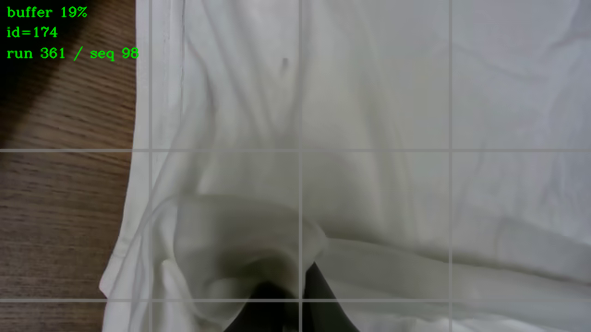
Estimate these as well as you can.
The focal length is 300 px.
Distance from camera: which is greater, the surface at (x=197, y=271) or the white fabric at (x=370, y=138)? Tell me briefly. The white fabric at (x=370, y=138) is deeper.
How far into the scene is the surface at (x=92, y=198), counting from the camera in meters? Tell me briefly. The depth is 0.134m.
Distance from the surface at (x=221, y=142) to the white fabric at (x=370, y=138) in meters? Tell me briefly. Somewhere around 0.092m.
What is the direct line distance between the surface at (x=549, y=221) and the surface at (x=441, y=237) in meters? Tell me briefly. Best guess: 0.127m.
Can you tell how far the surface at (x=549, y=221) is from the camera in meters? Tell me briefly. It's roughly 0.261m from the lens.
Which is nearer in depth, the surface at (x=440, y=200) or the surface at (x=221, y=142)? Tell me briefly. It looks like the surface at (x=221, y=142) is nearer.
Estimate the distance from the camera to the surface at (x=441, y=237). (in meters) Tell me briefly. Close to 0.216m.
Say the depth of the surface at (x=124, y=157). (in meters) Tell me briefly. 0.138m, roughly.
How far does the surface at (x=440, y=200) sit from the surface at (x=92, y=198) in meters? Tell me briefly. About 0.212m.
